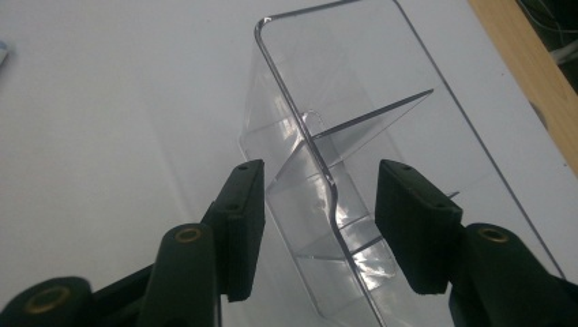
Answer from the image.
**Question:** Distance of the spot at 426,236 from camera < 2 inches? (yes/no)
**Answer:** No

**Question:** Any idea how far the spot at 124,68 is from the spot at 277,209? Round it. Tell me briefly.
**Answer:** Around 5 inches, point to point.

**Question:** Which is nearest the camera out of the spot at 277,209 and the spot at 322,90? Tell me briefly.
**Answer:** It looks like the spot at 277,209 is nearer.

